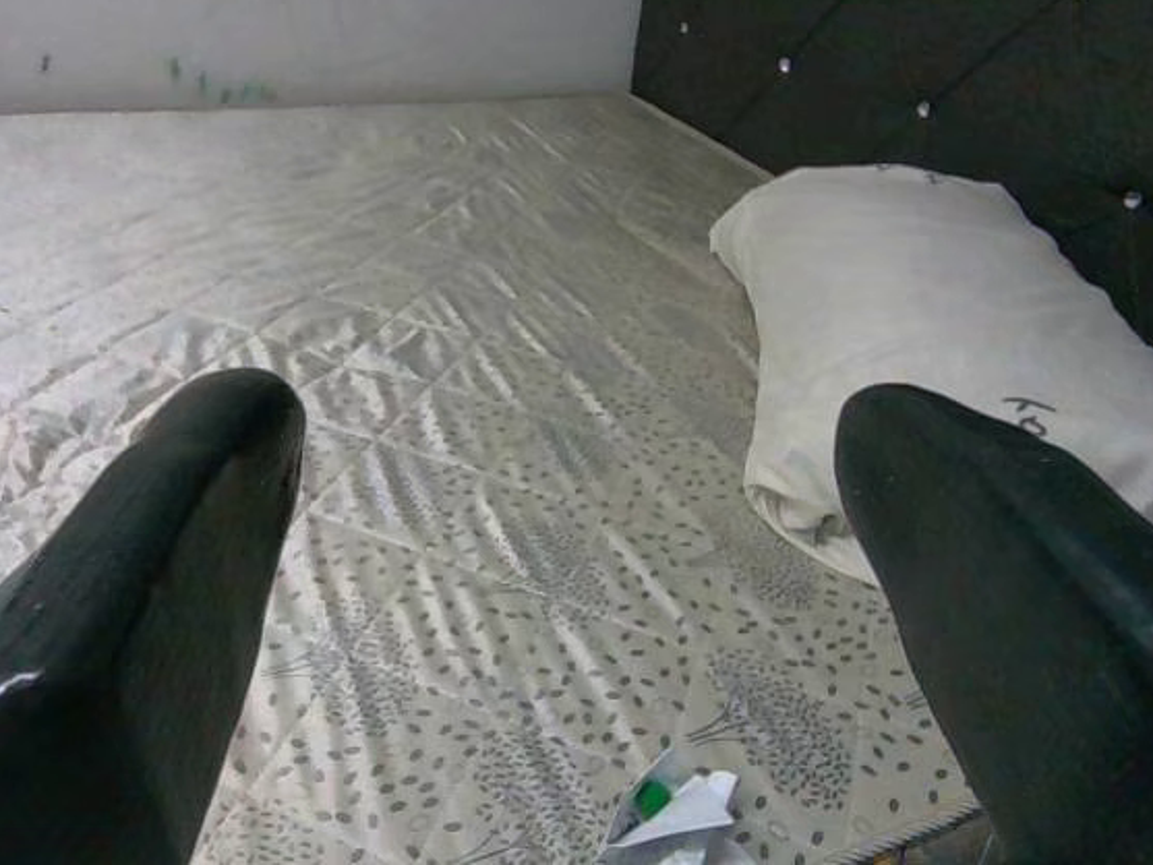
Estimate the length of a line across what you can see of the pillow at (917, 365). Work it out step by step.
Real size ≈ 30.8 cm
Edges: (760, 387), (1134, 335)
Apparent size = sqrt((1134 - 760)^2 + (387 - 335)^2) = 378 px
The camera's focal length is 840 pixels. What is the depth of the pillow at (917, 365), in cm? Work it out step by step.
Depth = focal length * real size / apparent size = 840 * 30.8 / 378 = 68.4 cm
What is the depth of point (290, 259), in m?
0.954
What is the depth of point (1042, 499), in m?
0.070
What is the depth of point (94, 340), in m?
0.784
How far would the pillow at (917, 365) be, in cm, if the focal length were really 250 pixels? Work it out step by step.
Depth = focal length * real size / apparent size = 250 * 30.8 / 378 = 20.4 cm
